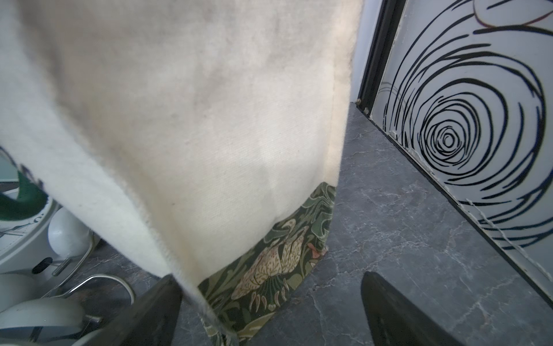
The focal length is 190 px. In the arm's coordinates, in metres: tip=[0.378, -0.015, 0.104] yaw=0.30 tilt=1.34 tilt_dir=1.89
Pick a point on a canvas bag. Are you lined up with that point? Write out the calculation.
Canvas bag: pixel (173, 113)
Where the gripper would land, going straight down: (277, 336)
Error right in the picture ≈ -0.031 m
Error up in the picture ≈ 0.022 m
Picture right, in the arm's axes = (cos(yaw), sin(yaw)) = (cos(0.30), sin(0.30)) = (0.955, 0.296)
Picture up, in the arm's axes = (-sin(yaw), cos(yaw)) = (-0.296, 0.955)
Move = error right × picture right + error up × picture up = -0.031 × (0.955, 0.296) + 0.022 × (-0.296, 0.955) = (-0.036, 0.012) m
Goal = tip + move = (0.378, -0.015) + (-0.036, 0.012) = (0.342, -0.003) m
Length of the move = √((-0.036)² + 0.012²) = 0.038 m
Lined up (within 0.02 m)? 0.038 ≥ 0.02, so no
